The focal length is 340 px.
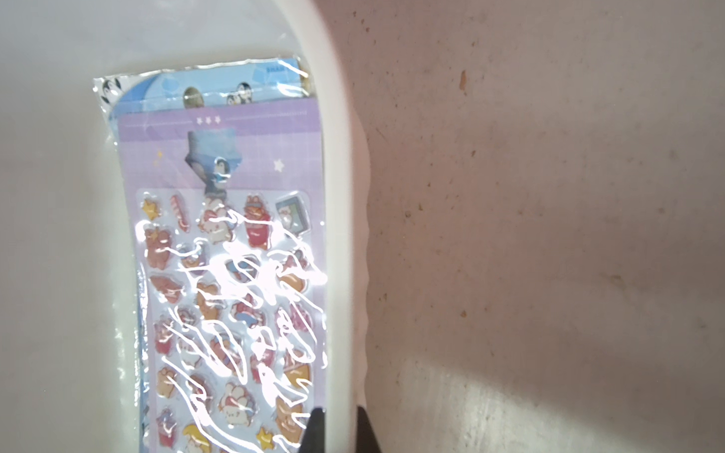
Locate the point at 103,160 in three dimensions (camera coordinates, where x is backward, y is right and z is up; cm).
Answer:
(-14.5, -11.9, 2.8)

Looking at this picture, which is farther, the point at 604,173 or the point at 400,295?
the point at 400,295

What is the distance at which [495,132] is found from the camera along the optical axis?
0.462ft

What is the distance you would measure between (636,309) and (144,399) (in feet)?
0.67

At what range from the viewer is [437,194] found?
14.9cm

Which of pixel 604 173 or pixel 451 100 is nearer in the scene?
pixel 604 173

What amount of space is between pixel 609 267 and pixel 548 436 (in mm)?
62

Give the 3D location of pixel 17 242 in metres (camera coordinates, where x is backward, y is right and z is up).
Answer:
(-0.129, -0.145, -0.006)

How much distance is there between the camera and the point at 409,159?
0.15 m

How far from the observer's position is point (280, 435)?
13.5 cm

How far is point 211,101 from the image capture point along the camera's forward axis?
0.401 feet

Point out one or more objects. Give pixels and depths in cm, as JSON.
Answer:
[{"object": "blue sheet", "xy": [205, 87], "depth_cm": 12.2}, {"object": "storage box", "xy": [18, 247], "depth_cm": 12.9}, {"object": "purple sheet", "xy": [230, 299], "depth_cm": 13.3}]

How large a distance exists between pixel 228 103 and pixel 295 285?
0.224ft

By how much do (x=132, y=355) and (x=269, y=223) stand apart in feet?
0.33

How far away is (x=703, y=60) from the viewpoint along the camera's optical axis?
0.12 m

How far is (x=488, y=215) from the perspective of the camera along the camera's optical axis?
14.1 centimetres

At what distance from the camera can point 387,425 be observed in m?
0.15
